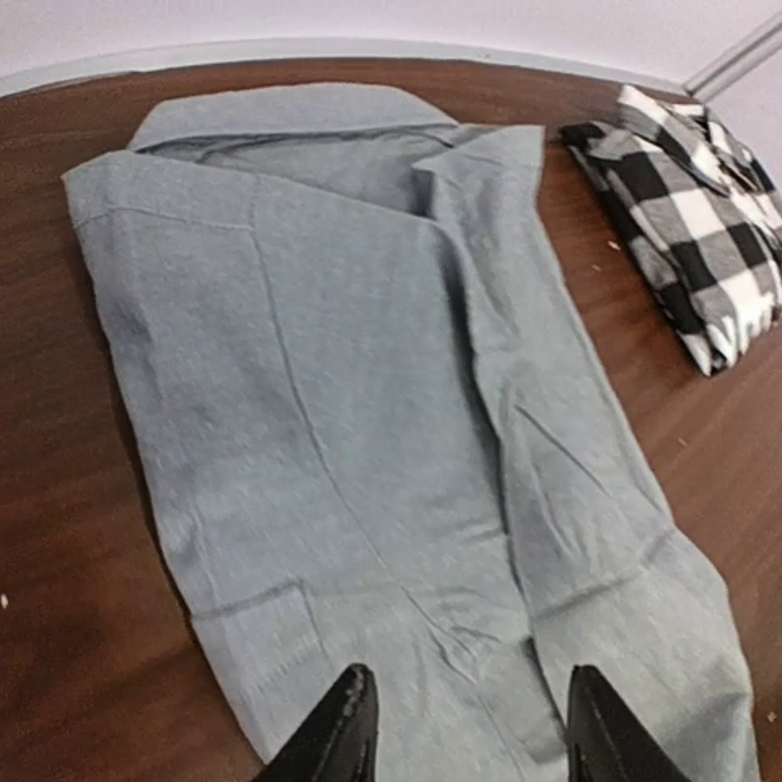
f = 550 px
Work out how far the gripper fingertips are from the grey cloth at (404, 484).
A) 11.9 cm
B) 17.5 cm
A)
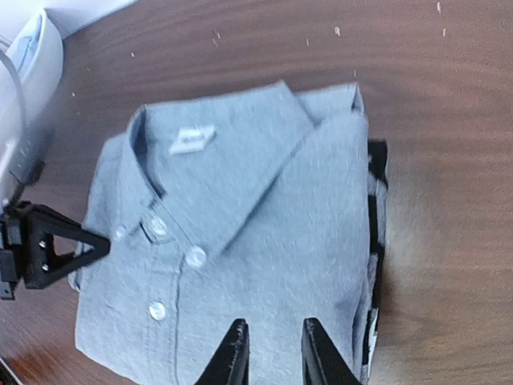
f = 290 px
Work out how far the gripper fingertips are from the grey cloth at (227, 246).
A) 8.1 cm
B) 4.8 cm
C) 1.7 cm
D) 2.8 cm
A)
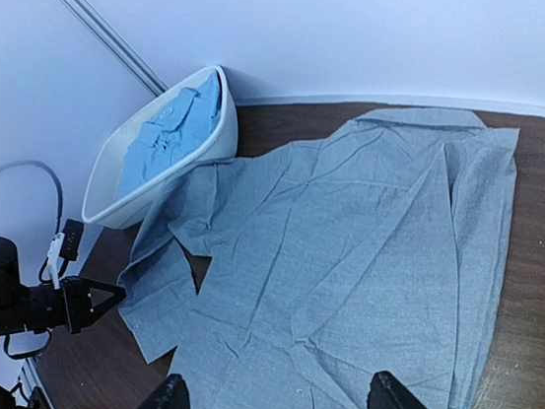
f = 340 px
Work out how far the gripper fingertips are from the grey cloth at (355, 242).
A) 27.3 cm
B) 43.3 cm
A)
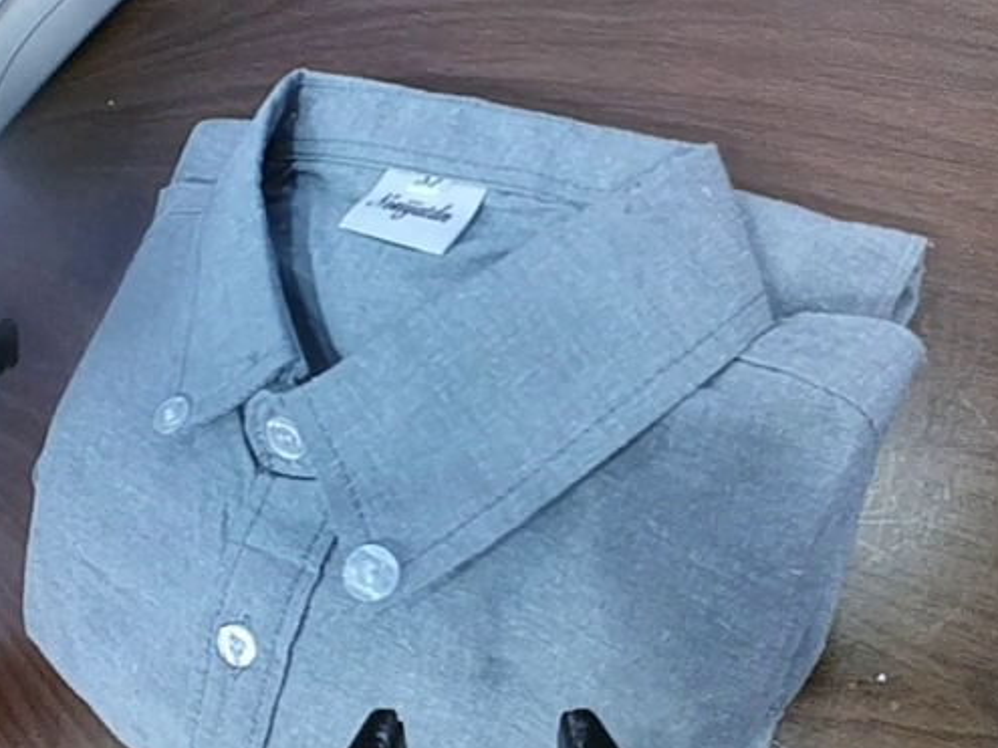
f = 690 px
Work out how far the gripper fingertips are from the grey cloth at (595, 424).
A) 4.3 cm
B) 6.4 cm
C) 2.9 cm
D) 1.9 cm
B)
